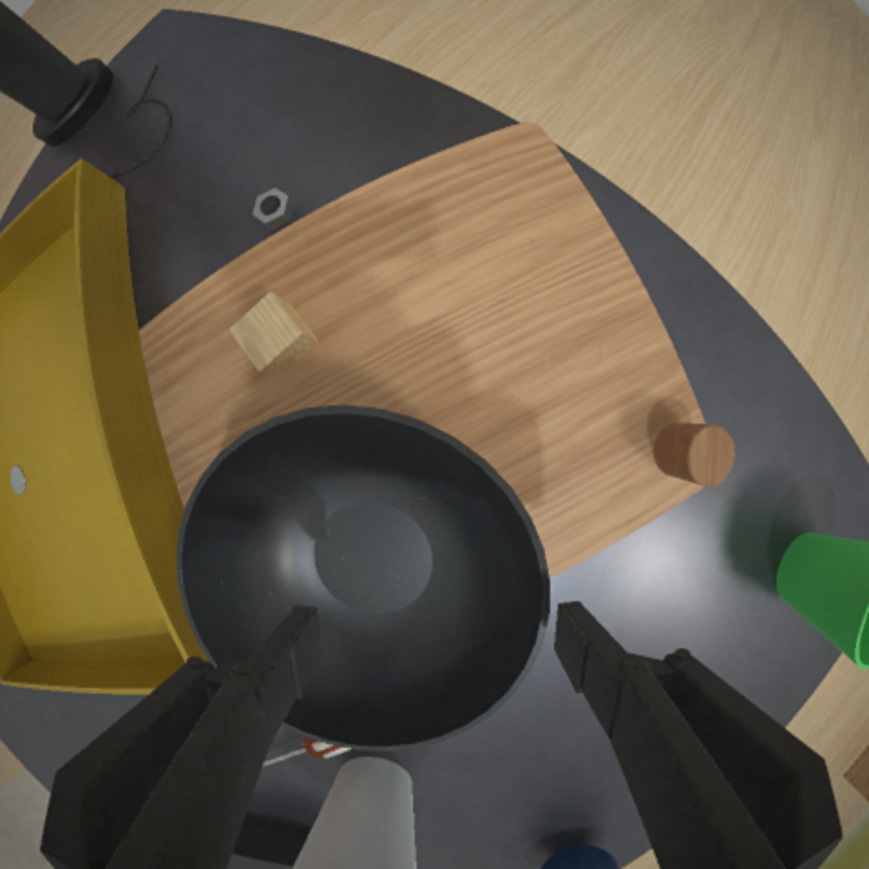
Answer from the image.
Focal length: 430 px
Using the gripper's own axes, the move from the fingertips to the cube located at x=274, y=335 is 0.074 m left, 0.114 m up and 0.045 m forward.
The TCP, moving up or down in the tool frame to center on the coin located at x=19, y=480, needs to go 0.033 m up.
The remaining forward travel before the fingers are even with the coin located at x=19, y=480 is 0.076 m.
For the TCP to aim directly at the nut located at x=268, y=203, the required in-plane correction is 0.094 m left and 0.198 m up.
